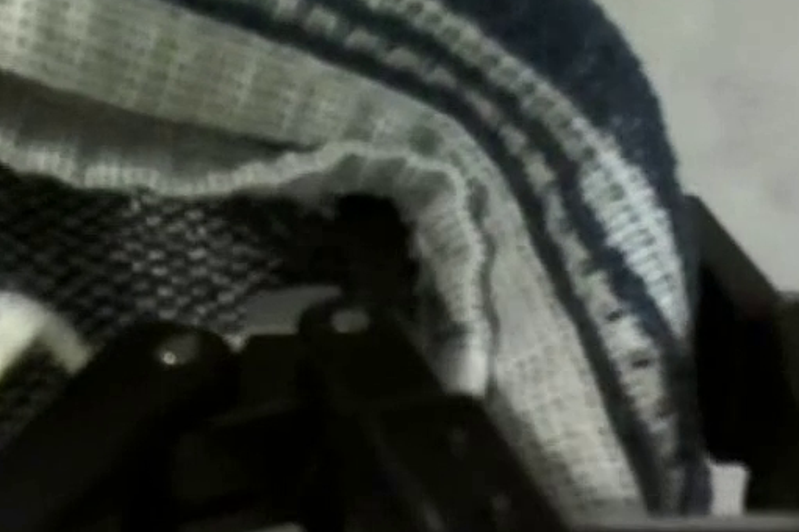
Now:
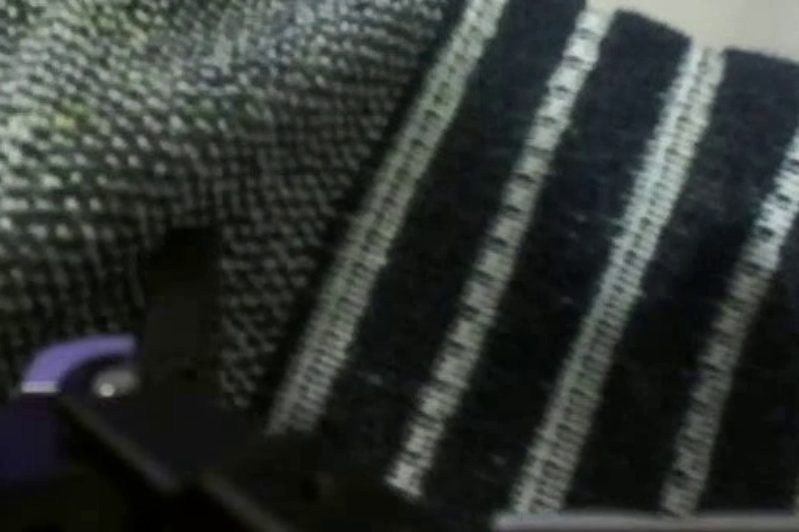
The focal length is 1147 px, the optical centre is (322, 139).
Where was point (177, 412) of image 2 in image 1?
on the gripper
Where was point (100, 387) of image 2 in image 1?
on the gripper
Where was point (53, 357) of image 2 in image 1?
moved
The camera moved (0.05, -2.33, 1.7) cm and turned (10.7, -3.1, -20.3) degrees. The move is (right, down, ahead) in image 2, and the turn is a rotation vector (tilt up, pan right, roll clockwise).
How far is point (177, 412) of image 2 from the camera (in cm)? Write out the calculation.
In image 1: it moves with the camera, so can't triangulate
Depth ~ 11.0 cm
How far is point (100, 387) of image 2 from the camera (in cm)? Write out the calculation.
In image 1: it moves with the camera, so can't triangulate
Depth ~ 11.3 cm
